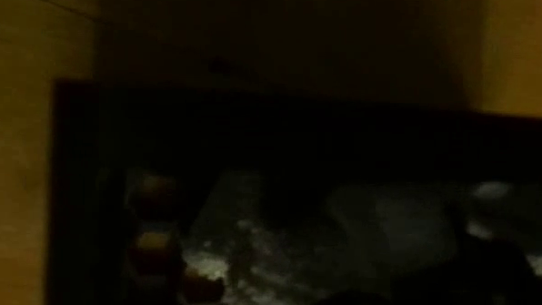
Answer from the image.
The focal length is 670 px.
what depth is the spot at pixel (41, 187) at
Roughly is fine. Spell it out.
Twenty-one centimetres.

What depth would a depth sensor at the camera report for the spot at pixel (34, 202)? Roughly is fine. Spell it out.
Twenty-one centimetres.

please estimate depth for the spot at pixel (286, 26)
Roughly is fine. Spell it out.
Twenty-two centimetres.

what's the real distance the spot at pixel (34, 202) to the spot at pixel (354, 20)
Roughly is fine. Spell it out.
Twelve centimetres.

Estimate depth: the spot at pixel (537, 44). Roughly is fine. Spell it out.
Twenty-four centimetres.

